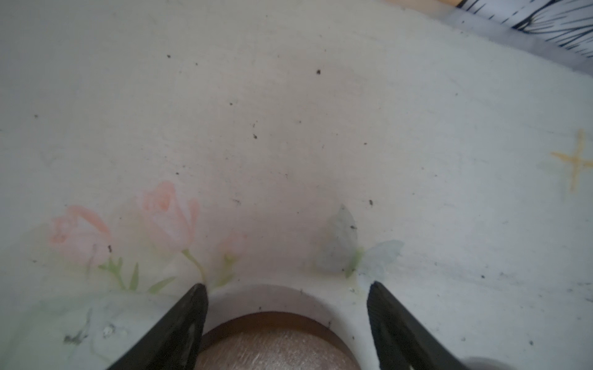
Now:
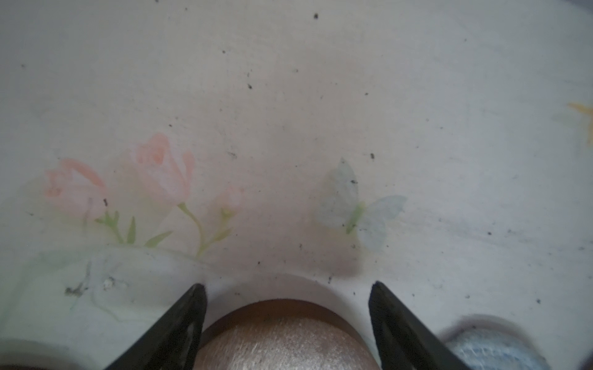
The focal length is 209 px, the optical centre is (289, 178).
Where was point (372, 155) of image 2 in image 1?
[370, 202]
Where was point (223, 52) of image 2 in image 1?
[231, 104]
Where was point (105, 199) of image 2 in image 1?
[109, 245]
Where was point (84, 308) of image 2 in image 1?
[82, 357]
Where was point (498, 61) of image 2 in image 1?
[487, 113]
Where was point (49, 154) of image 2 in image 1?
[56, 201]
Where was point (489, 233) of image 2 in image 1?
[482, 276]
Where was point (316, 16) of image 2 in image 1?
[318, 71]
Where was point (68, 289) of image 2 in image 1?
[67, 338]
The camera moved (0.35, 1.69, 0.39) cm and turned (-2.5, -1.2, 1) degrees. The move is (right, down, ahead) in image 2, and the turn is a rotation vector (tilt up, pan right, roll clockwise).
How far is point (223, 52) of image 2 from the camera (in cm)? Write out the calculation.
In image 1: (231, 104)
Lens distortion: small, but non-square pixels can throw off triangulation
Estimated depth ≈ 9.6 cm
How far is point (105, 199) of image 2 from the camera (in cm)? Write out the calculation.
In image 1: (109, 245)
Lens distortion: small
Corrected for the turn = (109, 245) rotated by (2.5, 1.2, -1) degrees = (120, 237)
Parallax in y = 237 − 199 = 38 px
Pixels from centre = 237 − 178 = 59 px
Depth = (focal length × move down − pixels from centre × move ahead) ÷ parallax = (209 × 1.69 − 59 × 0.39) ÷ 38 = (353.21 − 23.01) ÷ 38 = 330.2 ÷ 38 = 8.7 cm
